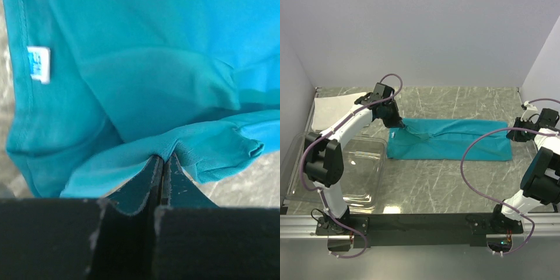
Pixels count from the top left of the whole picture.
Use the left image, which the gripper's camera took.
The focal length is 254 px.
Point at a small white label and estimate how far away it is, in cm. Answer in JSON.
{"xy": [37, 64], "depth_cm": 19.9}
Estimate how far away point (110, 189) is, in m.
0.191
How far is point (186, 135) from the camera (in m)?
0.221
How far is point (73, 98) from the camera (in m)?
0.227
